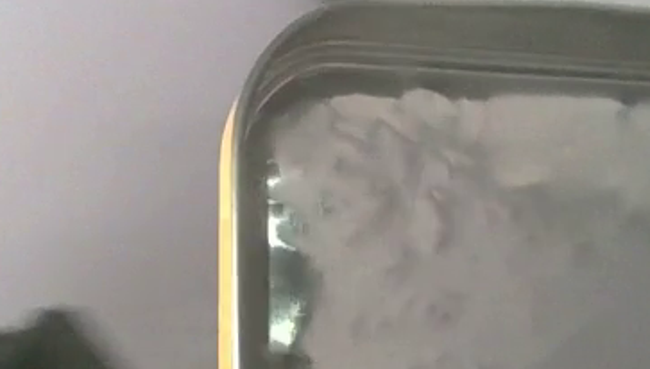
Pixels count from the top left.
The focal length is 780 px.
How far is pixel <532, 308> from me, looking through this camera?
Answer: Estimated at 112mm.
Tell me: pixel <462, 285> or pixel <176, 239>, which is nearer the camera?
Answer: Pixel <462, 285> sits closer.
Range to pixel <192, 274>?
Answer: 782mm from the camera.
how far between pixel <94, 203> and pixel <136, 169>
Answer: Straight line: 54mm.
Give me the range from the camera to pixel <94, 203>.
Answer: Approximately 722mm.
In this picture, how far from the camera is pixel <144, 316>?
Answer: Looks like 753mm.
